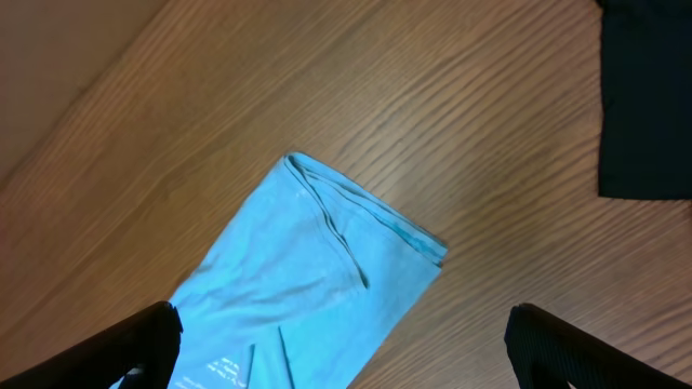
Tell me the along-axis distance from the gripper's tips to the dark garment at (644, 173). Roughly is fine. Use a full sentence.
To be level with the dark garment at (644, 173), the gripper must still advance 19 centimeters.

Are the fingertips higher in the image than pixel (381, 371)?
Yes.

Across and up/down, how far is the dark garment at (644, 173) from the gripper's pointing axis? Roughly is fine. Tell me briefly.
Move 25 centimeters right and 3 centimeters down.

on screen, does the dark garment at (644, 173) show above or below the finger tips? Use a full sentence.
The dark garment at (644, 173) appears above the finger tips in the photo.

